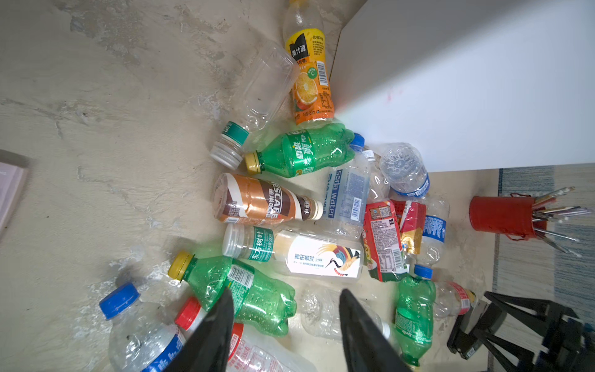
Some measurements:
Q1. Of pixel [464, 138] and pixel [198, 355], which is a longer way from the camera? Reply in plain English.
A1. Pixel [464, 138], I'd say.

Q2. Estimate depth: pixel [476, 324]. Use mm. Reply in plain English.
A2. Looks like 490 millimeters.

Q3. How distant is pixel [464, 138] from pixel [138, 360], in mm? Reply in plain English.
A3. Looks like 452 millimeters.

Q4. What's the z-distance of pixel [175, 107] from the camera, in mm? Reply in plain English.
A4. Somewhere near 277 millimeters.

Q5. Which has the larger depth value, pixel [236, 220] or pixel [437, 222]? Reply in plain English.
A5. Pixel [437, 222], by depth.

